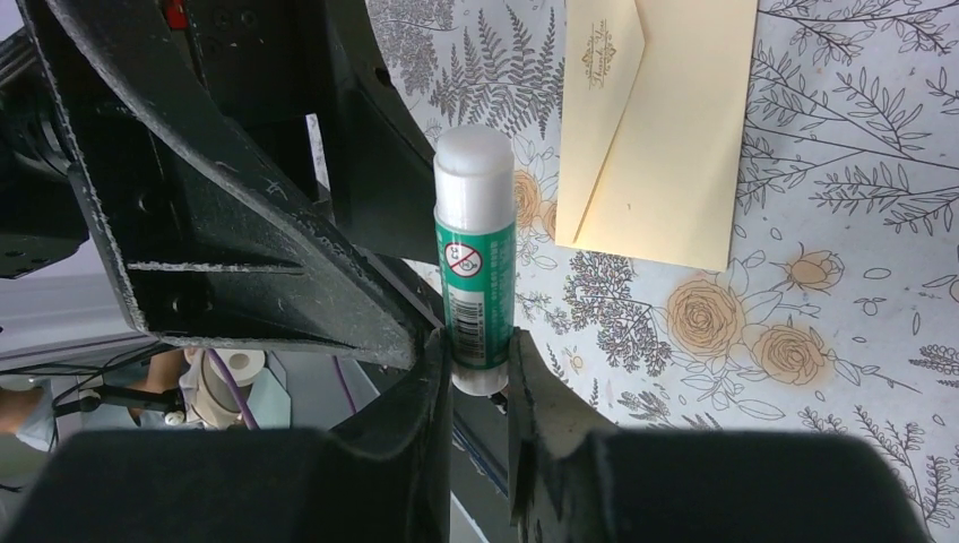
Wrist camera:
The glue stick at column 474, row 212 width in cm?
1.8 cm
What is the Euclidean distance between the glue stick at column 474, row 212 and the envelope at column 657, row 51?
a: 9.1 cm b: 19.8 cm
b
